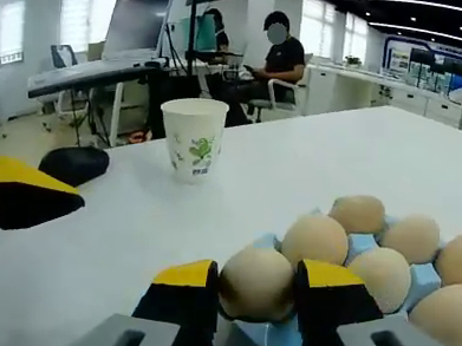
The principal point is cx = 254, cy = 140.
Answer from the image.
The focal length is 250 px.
Report the vector from the camera to the pale egg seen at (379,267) as three numbers in metres, with axes x right, y down, z forward.
0.061, 0.060, 0.103
Along the camera axes (x right, y down, z forward), how far is the paper cup from the camera in each direction? Give signed values in metres.
-0.060, -0.023, 0.232
